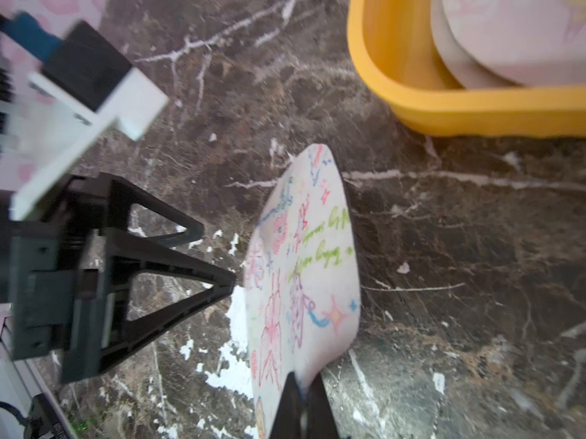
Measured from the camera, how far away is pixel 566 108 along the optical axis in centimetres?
8.4

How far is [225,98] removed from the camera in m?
0.27

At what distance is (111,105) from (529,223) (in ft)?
0.79

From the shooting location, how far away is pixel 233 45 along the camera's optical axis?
0.907ft

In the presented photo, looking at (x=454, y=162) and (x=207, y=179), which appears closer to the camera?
(x=454, y=162)

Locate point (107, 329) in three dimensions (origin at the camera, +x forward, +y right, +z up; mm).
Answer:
(118, -87, -48)

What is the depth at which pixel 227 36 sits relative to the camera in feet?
0.93

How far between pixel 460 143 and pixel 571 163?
5.6 centimetres

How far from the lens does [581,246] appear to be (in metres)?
0.13

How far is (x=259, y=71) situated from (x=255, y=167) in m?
0.09

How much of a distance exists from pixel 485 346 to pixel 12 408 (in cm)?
63.9

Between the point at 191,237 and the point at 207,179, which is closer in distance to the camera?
the point at 191,237

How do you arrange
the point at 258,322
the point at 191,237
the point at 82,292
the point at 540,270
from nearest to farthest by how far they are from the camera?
the point at 82,292 → the point at 540,270 → the point at 258,322 → the point at 191,237

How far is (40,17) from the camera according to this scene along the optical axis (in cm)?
44.6

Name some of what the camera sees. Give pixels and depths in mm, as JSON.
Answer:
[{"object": "yellow storage box", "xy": [485, 111], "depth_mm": 96}]

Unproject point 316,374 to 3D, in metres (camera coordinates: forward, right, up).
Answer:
(0.083, 0.008, -0.049)

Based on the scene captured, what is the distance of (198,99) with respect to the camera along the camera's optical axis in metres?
0.29

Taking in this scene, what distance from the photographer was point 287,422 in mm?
67
